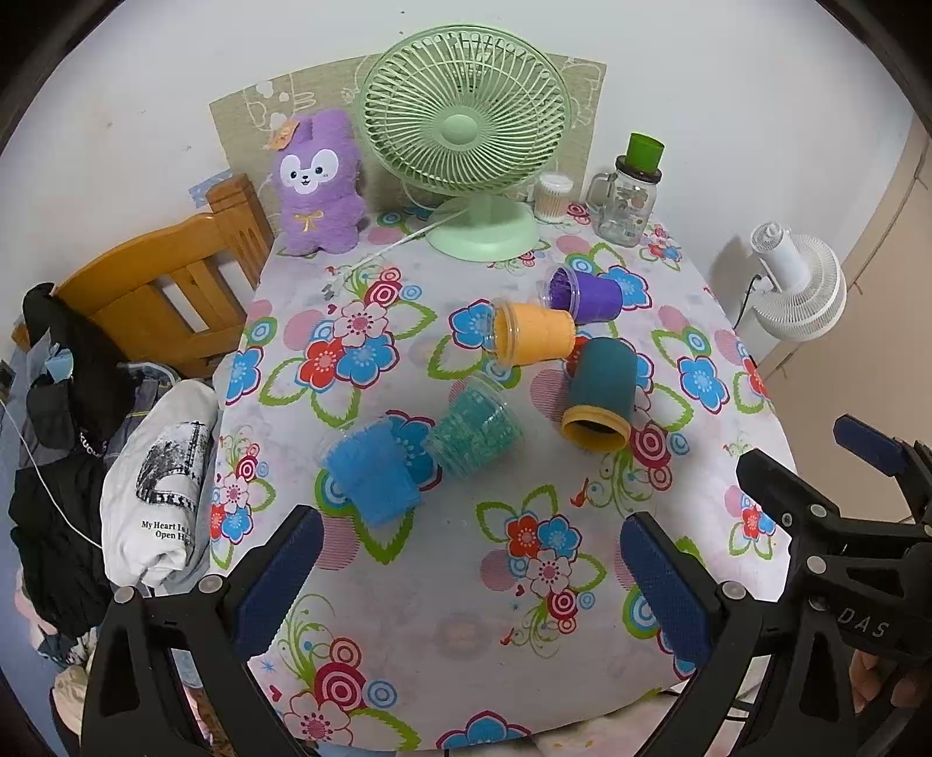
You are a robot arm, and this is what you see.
(1) To drag a selection box from the center of the purple cup at (590, 298) to the center of the green fan in top-origin pixel coordinates, would the y displacement be negative or positive?
Solution: negative
(2) Zoomed in at the bottom of this image and scrolling up, which of the orange cup at (529, 335) or the green fan comes into view first?
Solution: the orange cup
(3) Under the rule 'ignore the purple cup at (590, 298) unless it is the farther of it and the green fan from the lens', is the purple cup at (590, 298) ignored?
Solution: no
